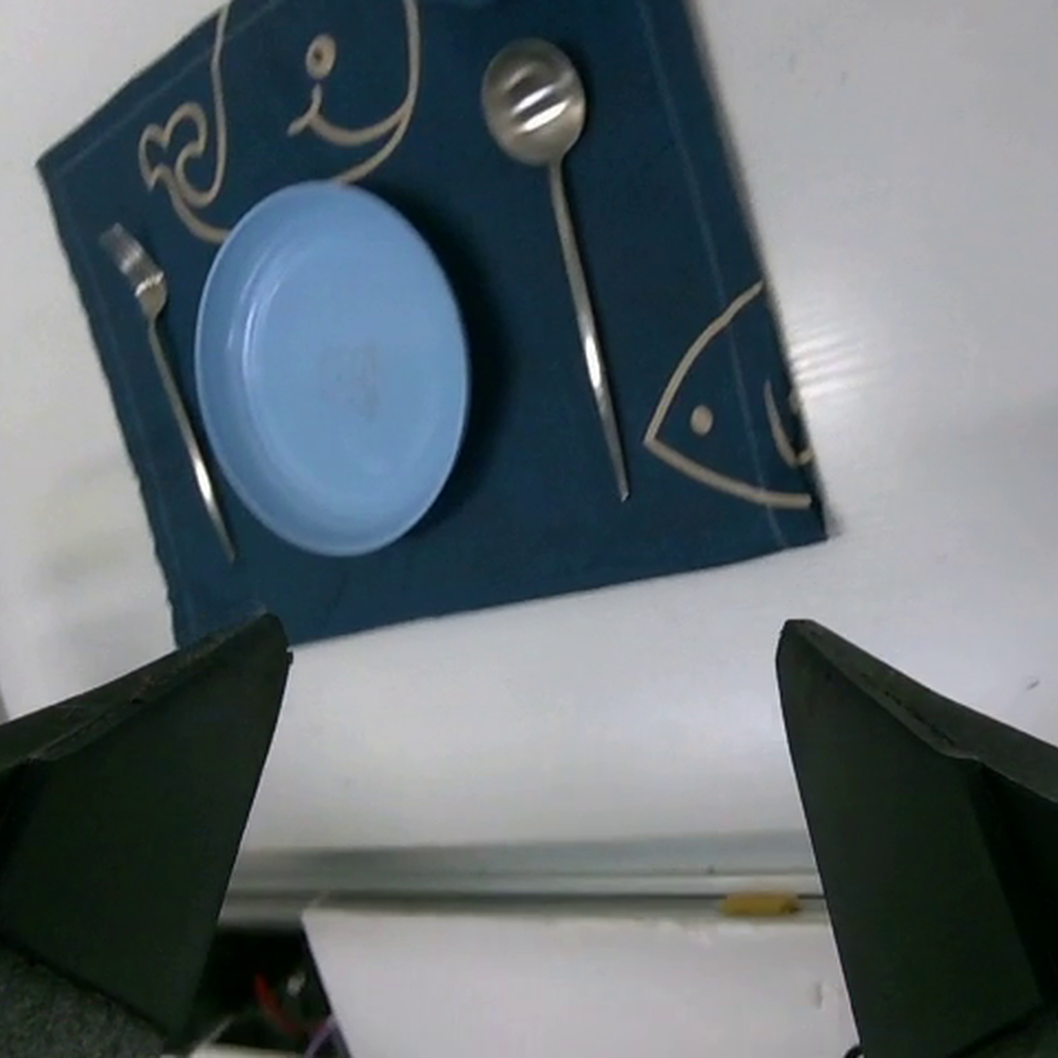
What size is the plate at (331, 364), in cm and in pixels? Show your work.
Physical size ~ 20.1 cm
Edge pixels: (331, 184), (331, 556)
Size in the image = 556 - 184 = 372 px
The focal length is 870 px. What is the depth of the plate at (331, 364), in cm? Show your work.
Depth = focal length * physical size / size in the image = 870 * 20.1 / 372 = 47.0 cm
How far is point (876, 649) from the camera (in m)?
0.382
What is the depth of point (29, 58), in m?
0.584
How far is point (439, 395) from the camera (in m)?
0.461
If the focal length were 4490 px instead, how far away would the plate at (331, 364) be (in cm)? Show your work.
Depth = focal length * physical size / size in the image = 4490 * 20.1 / 372 = 242.6 cm
